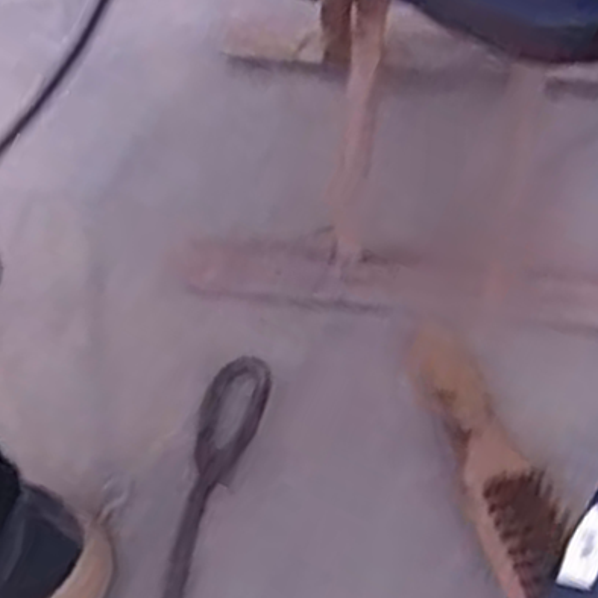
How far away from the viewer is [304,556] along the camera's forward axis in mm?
670

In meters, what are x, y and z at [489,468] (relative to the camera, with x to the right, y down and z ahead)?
(0.107, 0.096, 0.670)

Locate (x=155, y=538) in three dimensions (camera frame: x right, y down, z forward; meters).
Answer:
(-0.083, 0.139, 0.663)

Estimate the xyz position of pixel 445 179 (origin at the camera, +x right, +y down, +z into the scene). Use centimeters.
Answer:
(9.2, -7.5, 75.3)

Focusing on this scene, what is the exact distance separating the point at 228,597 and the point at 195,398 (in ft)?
0.424

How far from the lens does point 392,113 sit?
742 millimetres

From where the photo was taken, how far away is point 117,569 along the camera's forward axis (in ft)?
2.125

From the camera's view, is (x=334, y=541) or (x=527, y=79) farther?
(x=527, y=79)

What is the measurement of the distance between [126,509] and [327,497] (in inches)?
4.70

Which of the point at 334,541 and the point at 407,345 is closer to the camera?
the point at 334,541

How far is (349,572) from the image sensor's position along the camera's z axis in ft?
2.184

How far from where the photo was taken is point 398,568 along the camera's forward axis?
2.191 ft

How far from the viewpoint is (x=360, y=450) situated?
2.327 ft

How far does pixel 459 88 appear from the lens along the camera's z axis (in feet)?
2.448

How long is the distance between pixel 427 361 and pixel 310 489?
0.376 ft

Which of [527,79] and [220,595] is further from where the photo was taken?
[527,79]

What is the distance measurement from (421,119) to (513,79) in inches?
2.41

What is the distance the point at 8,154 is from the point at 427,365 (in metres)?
0.345

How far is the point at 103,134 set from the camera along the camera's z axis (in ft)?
2.878

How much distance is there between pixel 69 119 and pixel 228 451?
32.2 cm

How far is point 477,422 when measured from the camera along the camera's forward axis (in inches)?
27.32
